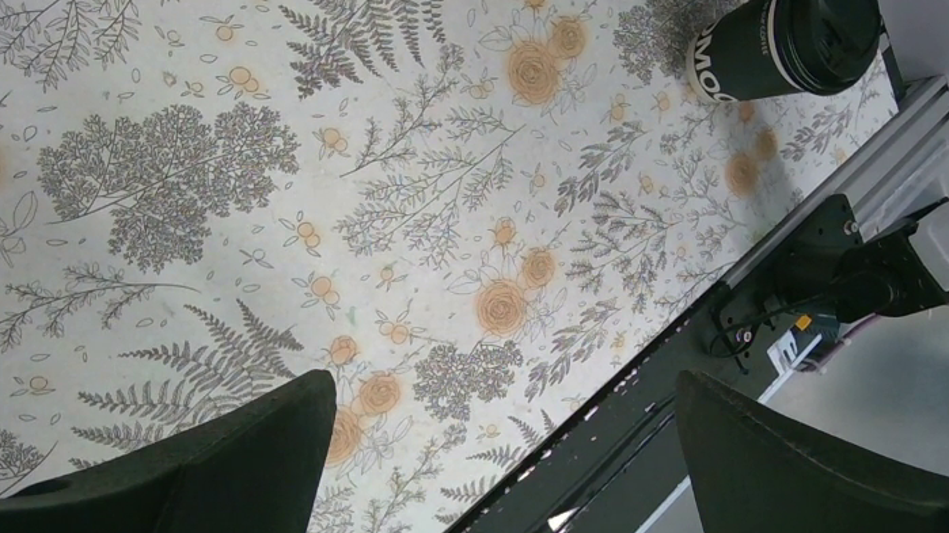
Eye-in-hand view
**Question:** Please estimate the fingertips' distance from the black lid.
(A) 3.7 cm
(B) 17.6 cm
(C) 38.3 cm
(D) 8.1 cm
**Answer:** C

